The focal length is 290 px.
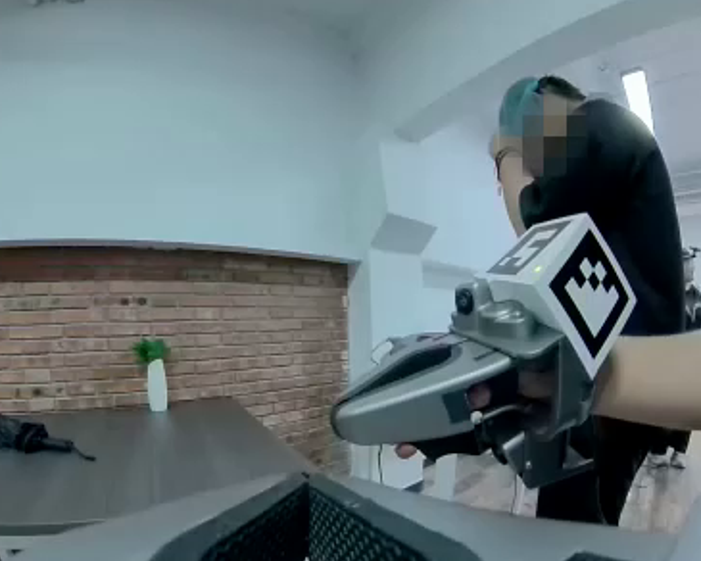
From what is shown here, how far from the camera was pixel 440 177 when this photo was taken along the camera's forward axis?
6.904ft

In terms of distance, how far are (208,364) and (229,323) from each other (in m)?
0.213

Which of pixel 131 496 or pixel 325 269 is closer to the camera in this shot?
pixel 131 496

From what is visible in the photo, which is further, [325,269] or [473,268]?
[473,268]

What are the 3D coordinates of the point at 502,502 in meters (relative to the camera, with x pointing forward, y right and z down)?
(1.370, 0.979, 1.283)

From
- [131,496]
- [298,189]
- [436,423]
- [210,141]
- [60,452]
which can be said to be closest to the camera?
[436,423]

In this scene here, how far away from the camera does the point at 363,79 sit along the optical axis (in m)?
1.828

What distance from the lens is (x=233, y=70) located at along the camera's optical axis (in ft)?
4.450

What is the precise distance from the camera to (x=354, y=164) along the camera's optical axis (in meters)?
1.694

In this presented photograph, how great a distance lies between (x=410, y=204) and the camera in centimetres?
158.5

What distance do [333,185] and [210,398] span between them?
126.6 cm

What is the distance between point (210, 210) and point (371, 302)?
905mm

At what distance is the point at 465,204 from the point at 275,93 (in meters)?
1.559

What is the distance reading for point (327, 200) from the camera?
1.546 metres

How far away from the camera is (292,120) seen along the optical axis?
151.9cm

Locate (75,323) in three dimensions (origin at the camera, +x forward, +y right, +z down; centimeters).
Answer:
(85.6, -109.8, 12.8)

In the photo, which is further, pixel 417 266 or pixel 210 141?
pixel 417 266

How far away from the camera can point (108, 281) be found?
969 mm

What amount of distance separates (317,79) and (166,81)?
0.907 metres

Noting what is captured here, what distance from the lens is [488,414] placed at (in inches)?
5.72

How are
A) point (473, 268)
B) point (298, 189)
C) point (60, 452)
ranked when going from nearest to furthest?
point (60, 452)
point (298, 189)
point (473, 268)

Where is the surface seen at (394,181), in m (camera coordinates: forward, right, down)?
(1.549, 0.237, -0.524)

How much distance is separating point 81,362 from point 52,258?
1.496 ft
